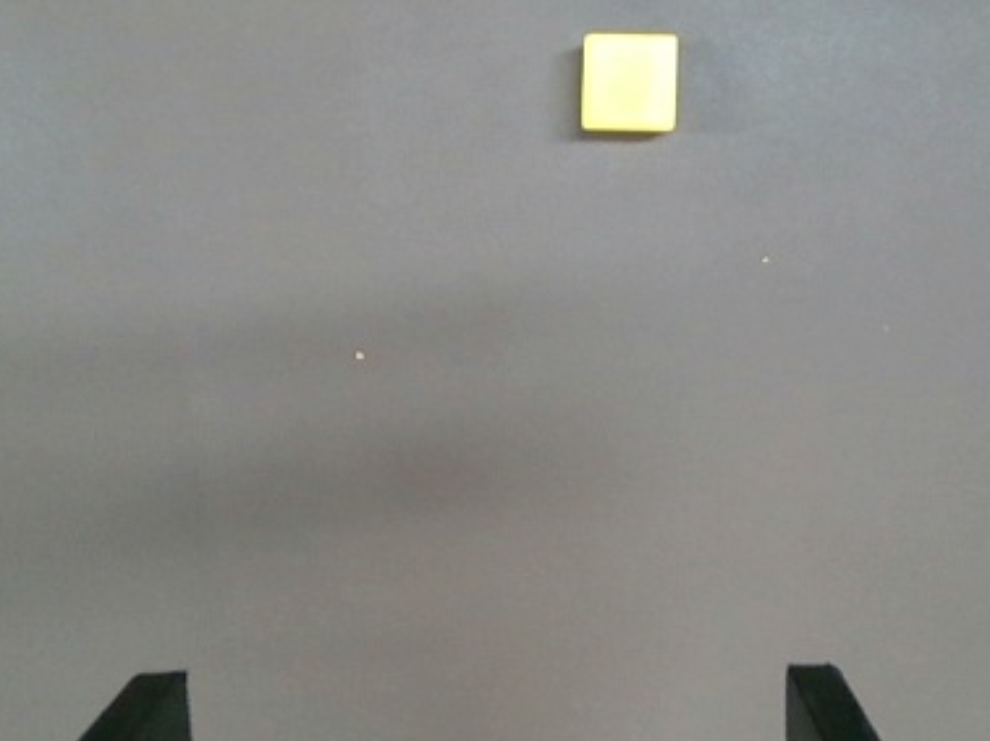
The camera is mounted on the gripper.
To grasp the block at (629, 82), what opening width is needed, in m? 0.052 m
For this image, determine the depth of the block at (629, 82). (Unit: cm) 53.5 cm
